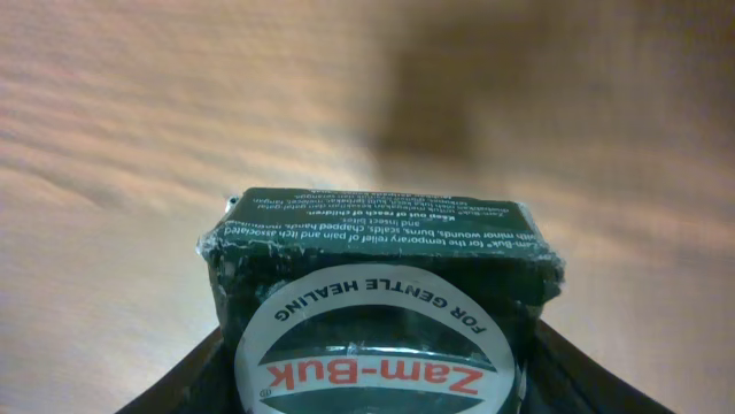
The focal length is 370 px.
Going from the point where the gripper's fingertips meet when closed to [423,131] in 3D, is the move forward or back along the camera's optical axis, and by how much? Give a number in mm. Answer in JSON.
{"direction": "forward", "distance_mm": 75}

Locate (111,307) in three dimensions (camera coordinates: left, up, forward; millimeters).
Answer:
(140, -57, 205)

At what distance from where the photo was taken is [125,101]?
7.34 inches

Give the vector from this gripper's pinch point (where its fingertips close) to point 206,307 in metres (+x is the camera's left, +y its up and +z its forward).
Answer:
(0.084, -0.019, 0.103)

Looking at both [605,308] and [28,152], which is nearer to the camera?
[605,308]

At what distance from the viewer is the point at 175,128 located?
7.28 inches

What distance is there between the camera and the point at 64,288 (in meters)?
0.207

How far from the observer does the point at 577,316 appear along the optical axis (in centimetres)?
17.3

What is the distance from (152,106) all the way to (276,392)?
0.168 meters

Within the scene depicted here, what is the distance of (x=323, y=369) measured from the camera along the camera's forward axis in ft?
0.228

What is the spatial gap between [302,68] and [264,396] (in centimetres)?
14.3

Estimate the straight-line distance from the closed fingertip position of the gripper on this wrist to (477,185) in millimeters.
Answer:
102

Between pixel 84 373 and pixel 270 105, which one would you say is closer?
pixel 270 105

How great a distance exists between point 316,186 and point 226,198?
1.84 inches

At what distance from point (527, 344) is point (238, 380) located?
5.3 centimetres

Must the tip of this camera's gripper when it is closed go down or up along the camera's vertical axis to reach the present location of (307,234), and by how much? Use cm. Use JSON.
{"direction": "up", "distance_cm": 3.0}

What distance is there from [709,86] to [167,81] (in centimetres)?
24.2

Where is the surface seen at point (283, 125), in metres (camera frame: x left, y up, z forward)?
(0.039, 0.038, 0.178)

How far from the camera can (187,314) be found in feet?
0.656

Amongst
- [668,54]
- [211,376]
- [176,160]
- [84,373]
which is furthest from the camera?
[84,373]

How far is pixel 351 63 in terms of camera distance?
0.170m

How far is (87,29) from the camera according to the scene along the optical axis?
0.601 ft

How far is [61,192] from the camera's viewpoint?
0.199 meters

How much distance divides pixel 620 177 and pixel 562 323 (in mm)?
72

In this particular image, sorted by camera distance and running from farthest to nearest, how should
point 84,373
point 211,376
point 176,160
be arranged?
1. point 84,373
2. point 176,160
3. point 211,376

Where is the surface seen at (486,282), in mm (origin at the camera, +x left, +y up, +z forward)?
(-21, -13, 64)

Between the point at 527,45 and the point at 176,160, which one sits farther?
the point at 176,160
